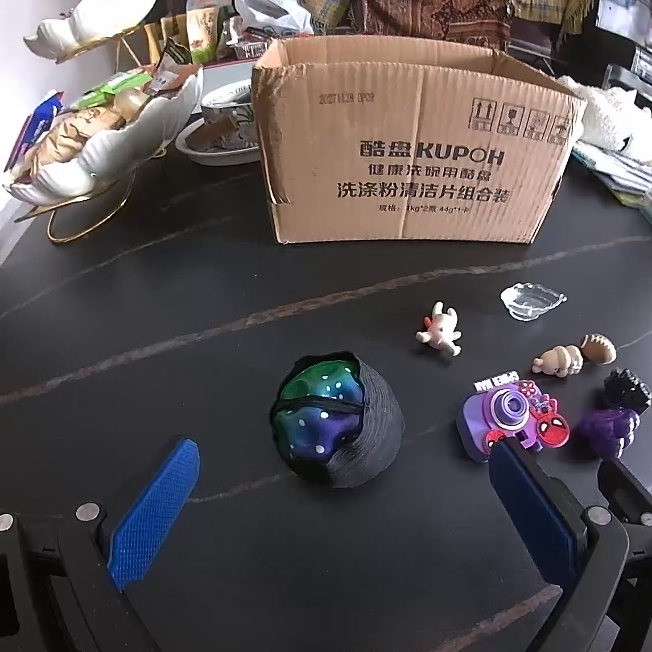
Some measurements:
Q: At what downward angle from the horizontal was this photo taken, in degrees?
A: 54°
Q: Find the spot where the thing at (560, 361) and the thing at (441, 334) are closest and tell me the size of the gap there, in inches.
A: 2 inches
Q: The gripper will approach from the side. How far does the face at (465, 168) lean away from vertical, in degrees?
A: 2°
